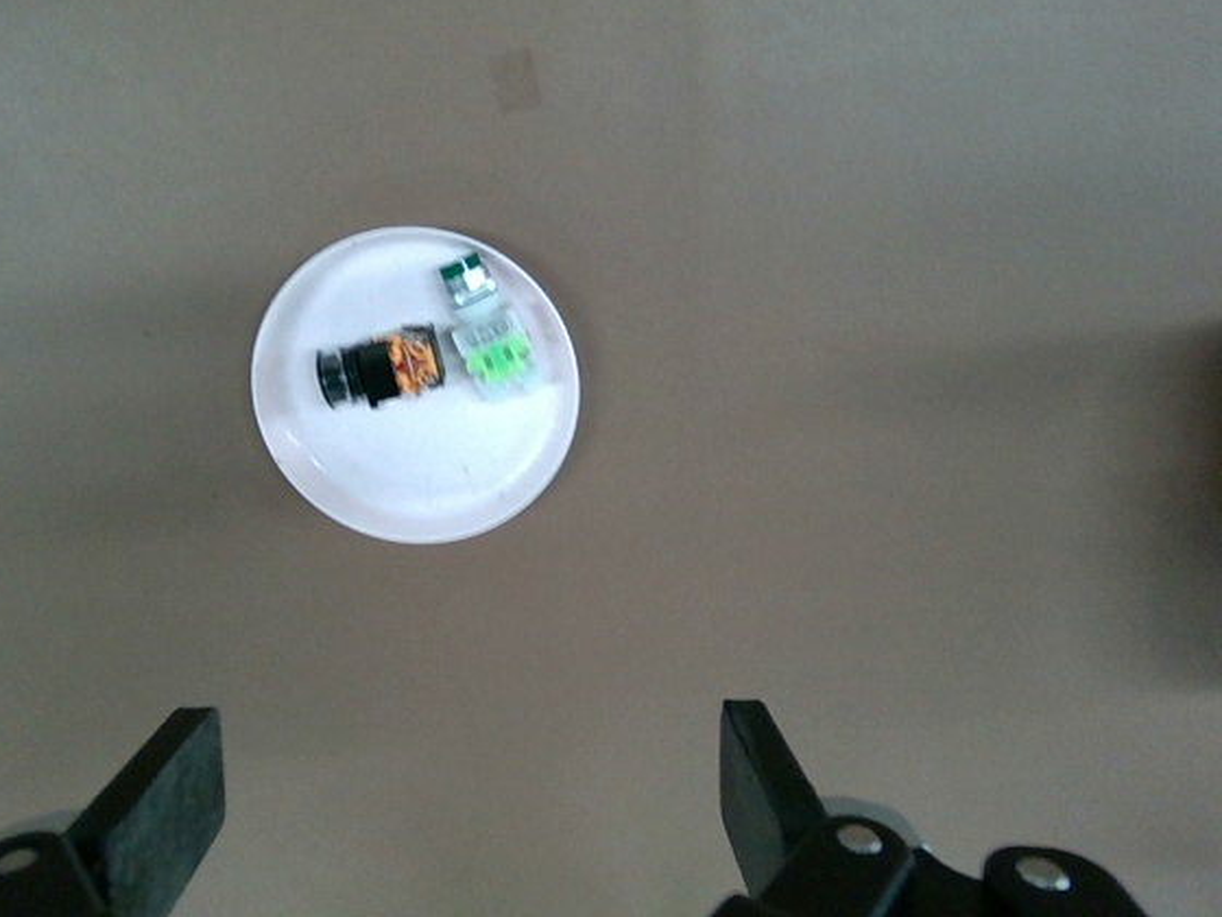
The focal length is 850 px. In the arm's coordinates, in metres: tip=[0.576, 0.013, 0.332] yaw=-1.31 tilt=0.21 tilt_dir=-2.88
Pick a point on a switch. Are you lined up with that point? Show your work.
Switch: pixel (376, 370)
Where the gripper would land: (510, 349)
Offset right in the picture ~ -0.073 m
Offset up in the picture ~ -0.010 m
Picture right, in the arm's axes = (cos(yaw), sin(yaw)) = (cos(-1.31), sin(-1.31)) = (0.258, -0.966)
Picture up, in the arm's axes = (-sin(yaw), cos(yaw)) = (0.966, 0.258)
Move = offset right * picture right + offset up * picture up = -0.073 * (0.258, -0.966) + (-0.010) * (0.966, 0.258) = (-0.028, 0.068) m
Target = tip + move = (0.576, 0.013) + (-0.028, 0.068) = (0.548, 0.081) m
Length of the move = sqrt((-0.028)**2 + 0.068**2) = 0.074 m
Lined up (within 0.02 m)? 0.074 >= 0.02, so no
